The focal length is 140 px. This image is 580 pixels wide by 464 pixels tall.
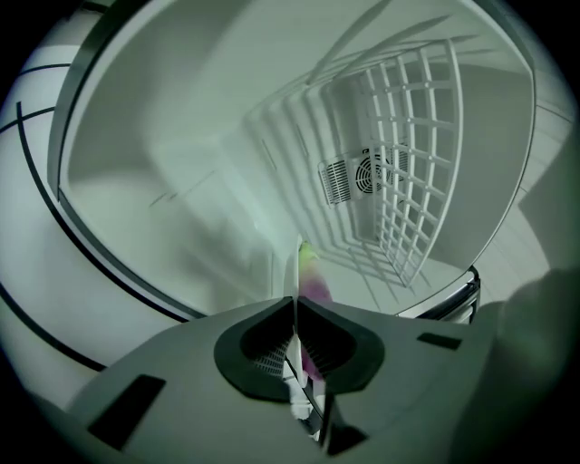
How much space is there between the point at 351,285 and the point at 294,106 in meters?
0.35

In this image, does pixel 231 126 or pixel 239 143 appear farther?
pixel 239 143

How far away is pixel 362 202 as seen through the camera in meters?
0.28

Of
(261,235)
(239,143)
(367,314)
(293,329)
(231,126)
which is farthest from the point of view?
(261,235)

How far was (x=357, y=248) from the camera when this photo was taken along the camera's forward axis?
33.5 cm

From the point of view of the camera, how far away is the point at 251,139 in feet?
0.60

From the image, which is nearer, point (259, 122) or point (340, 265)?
point (259, 122)

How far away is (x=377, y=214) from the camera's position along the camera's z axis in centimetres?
27.1

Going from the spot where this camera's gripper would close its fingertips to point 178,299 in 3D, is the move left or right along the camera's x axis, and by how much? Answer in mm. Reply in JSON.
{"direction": "left", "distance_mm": 96}

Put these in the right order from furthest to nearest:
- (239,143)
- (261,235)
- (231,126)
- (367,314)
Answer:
(261,235), (239,143), (231,126), (367,314)

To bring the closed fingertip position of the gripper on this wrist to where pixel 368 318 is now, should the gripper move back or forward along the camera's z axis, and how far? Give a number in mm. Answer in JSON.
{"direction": "back", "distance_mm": 49}

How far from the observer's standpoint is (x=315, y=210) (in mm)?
286

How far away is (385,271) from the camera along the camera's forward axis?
0.26m

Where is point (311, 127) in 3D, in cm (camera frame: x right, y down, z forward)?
(3.0, -16.0, 18.3)

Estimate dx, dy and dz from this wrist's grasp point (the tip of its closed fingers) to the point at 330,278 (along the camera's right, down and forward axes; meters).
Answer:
(0.083, 0.063, 0.200)

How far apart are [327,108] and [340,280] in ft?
1.10

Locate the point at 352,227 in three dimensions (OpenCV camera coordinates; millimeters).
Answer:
(149, -7, 325)

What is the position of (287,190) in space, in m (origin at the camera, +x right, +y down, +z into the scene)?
(-0.008, -0.073, 0.250)

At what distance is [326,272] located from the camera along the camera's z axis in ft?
1.06

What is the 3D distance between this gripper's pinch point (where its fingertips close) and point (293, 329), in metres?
0.03

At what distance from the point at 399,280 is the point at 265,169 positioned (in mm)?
343

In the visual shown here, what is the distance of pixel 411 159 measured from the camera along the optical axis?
11.9 centimetres

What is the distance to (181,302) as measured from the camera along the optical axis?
83mm

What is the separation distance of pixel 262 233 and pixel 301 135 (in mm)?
197

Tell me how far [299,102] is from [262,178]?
135mm

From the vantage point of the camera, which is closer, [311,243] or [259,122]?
[259,122]

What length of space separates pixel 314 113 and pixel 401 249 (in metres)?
0.28
